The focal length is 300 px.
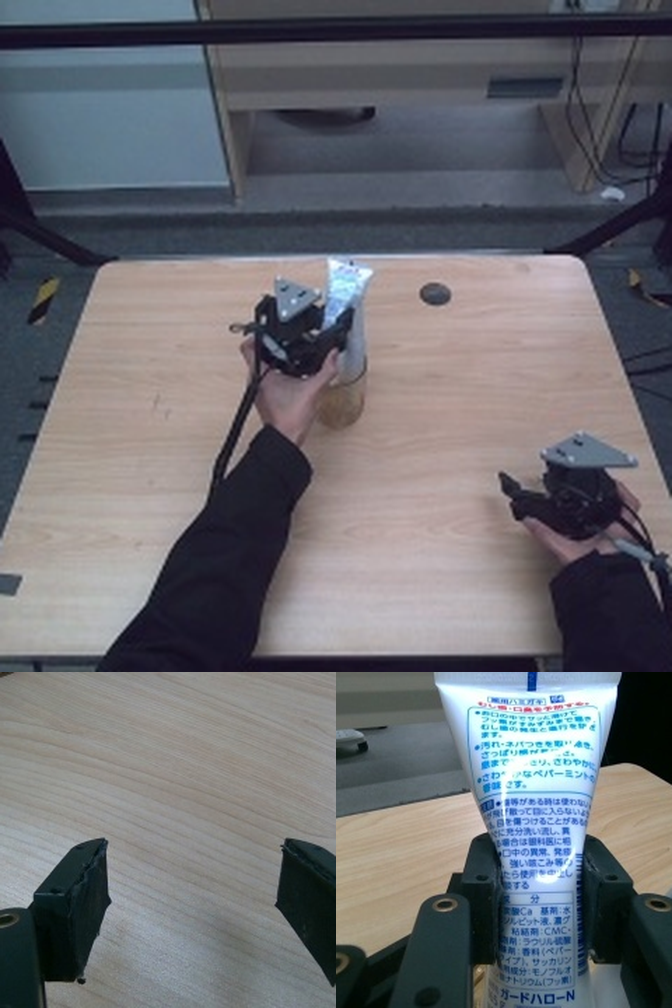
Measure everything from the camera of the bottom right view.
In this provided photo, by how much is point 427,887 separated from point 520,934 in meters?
0.196

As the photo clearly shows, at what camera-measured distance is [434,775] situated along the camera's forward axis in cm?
146.3

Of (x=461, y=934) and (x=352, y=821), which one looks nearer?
(x=461, y=934)

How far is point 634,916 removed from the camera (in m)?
0.069

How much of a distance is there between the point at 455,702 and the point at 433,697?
3.948ft

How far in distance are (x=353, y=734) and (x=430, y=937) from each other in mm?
1681

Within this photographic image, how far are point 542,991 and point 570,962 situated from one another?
0.011 metres

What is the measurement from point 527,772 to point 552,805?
0.041ft

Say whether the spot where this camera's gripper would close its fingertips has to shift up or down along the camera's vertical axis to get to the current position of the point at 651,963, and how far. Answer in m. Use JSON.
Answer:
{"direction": "down", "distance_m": 0.022}

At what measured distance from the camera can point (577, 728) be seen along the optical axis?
0.091 meters

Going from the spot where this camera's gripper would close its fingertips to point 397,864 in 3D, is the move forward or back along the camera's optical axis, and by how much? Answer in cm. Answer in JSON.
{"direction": "forward", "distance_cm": 17.1}

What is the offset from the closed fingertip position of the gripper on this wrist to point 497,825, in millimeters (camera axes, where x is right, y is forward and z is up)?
(-11, -22, 6)

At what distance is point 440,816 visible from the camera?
1.125 feet

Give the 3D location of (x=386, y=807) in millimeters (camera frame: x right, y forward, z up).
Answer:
(-480, 1246, 135)

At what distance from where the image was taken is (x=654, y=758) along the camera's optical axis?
103.2 centimetres

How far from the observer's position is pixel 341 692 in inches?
39.40

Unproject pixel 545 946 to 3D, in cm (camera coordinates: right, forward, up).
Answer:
(1.2, 8.5, -3.0)

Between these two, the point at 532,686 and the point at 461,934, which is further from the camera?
the point at 532,686

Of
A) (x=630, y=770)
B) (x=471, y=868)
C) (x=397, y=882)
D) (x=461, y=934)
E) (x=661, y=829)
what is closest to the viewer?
(x=461, y=934)

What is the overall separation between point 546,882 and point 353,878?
23.0 cm

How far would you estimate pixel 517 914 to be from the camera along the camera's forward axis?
3.41 inches

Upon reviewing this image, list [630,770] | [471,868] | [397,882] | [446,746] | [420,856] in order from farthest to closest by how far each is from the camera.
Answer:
[446,746] → [630,770] → [420,856] → [397,882] → [471,868]

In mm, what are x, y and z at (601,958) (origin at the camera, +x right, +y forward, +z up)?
(27, 83, -32)

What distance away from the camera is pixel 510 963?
8.6 centimetres

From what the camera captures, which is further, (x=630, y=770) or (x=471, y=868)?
(x=630, y=770)

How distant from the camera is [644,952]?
6.3 centimetres

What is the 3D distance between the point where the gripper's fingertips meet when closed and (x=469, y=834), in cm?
21.8
